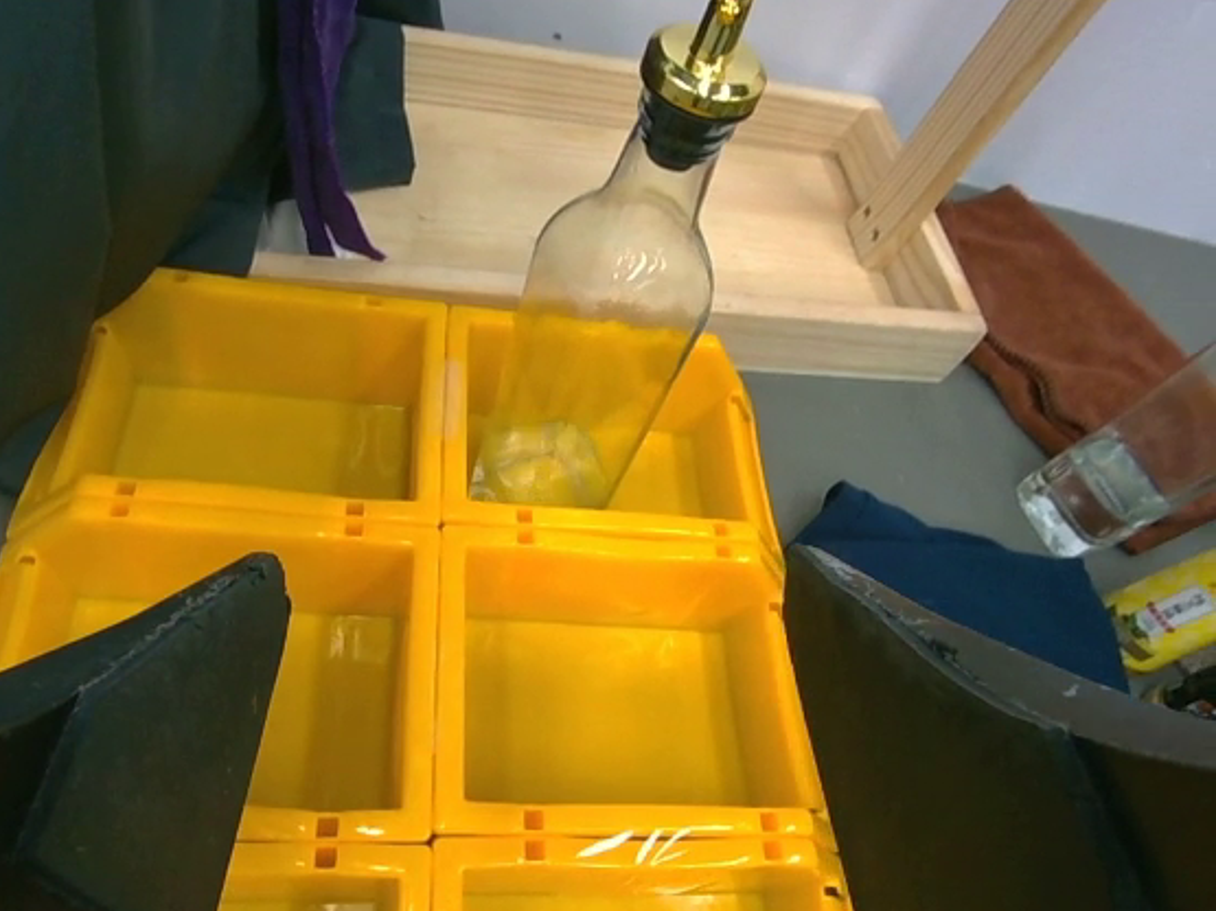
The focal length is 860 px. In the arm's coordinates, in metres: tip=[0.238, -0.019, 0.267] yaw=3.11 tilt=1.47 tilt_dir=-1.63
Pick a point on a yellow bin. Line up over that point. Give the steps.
Yellow bin: pixel (618, 693)
Going straight down, the gripper lands at: (425, 798)
Error right in the picture: about 0.095 m
Error up in the picture: about 0.069 m
Picture right, in the arm's axes = (cos(yaw), sin(yaw)) = (cos(3.11), sin(3.11)) = (-1.000, 0.032)
Picture up, in the arm's axes = (-sin(yaw), cos(yaw)) = (-0.032, -1.000)
Move = error right * picture right + error up * picture up = 0.095 * (-1.000, 0.032) + 0.069 * (-0.032, -1.000) = (-0.097, -0.066) m
Goal = tip + move = (0.238, -0.019) + (-0.097, -0.066) = (0.141, -0.085) m
Distance to move = sqrt((-0.097)^2 + (-0.066)^2) = 0.117 m
Already lined up (within 0.02 m)? 0.117 >= 0.02, so no
